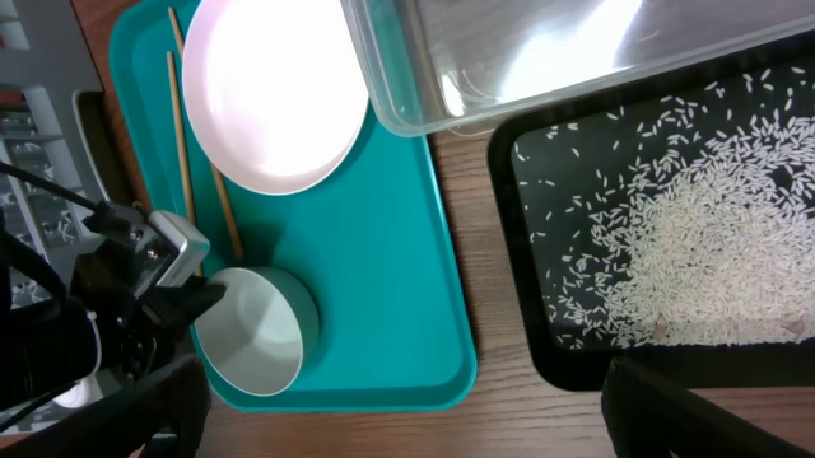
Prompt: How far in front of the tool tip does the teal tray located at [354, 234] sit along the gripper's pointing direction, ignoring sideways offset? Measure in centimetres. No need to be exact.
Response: about 25 centimetres

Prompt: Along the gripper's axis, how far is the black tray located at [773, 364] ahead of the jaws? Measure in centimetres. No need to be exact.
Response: about 13 centimetres

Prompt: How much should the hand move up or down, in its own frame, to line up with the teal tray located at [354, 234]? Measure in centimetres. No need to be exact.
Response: 8 centimetres down

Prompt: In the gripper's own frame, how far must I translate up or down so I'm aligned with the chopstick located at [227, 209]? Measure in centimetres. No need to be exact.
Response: 8 centimetres down

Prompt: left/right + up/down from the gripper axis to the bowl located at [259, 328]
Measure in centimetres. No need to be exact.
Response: 15 centimetres to the left / 19 centimetres down

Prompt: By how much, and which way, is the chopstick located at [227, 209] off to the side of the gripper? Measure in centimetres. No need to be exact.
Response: 17 centimetres to the left

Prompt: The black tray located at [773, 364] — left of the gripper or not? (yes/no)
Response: no

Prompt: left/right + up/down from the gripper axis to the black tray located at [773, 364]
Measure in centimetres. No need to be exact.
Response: 23 centimetres to the right / 11 centimetres down

